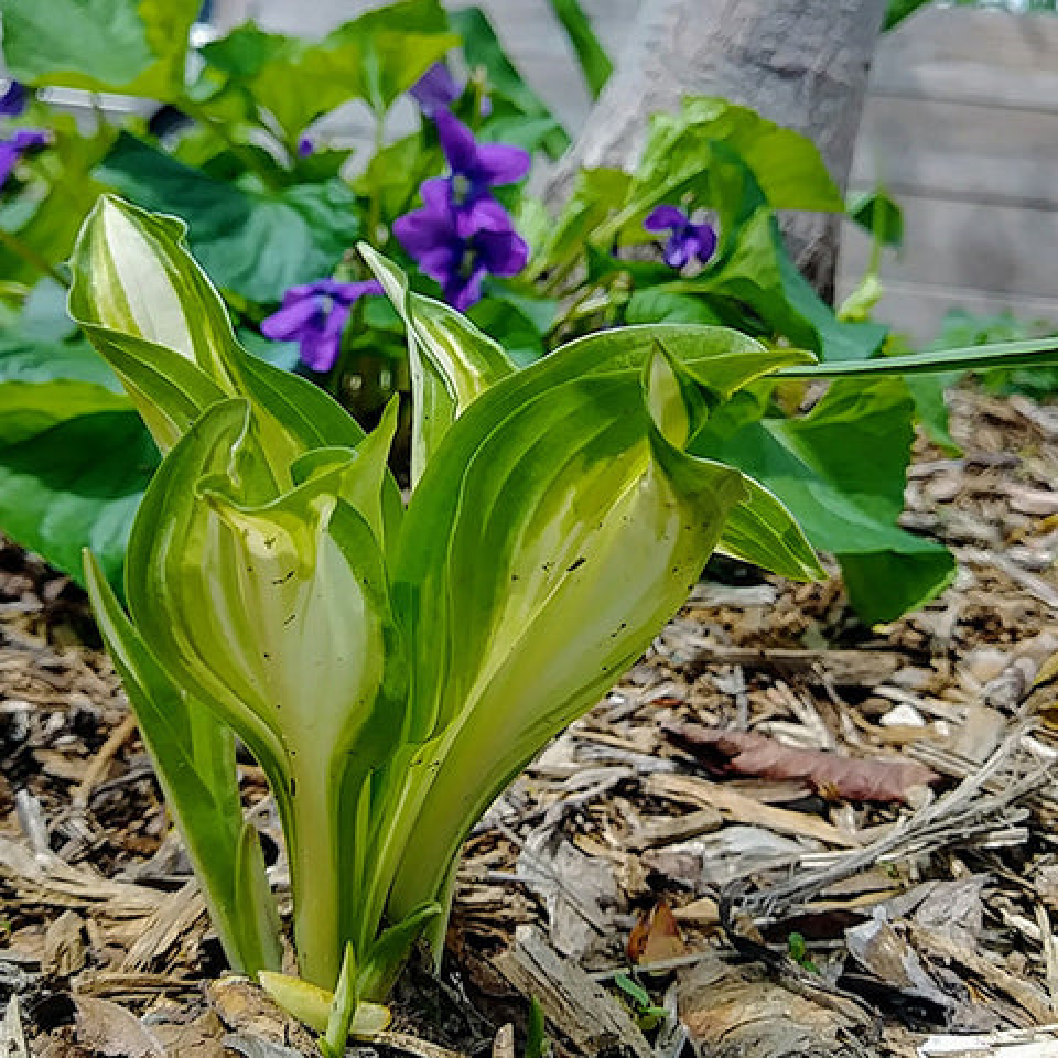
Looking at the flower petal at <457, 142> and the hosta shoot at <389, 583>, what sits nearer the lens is the hosta shoot.
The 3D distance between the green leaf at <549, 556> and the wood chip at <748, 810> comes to 137 millimeters.
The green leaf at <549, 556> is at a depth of 311 millimeters.
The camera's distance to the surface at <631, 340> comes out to 306 millimeters.
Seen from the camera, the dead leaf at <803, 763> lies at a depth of 444 millimeters.
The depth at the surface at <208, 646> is 305 millimeters.
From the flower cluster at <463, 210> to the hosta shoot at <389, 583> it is 204 millimeters.
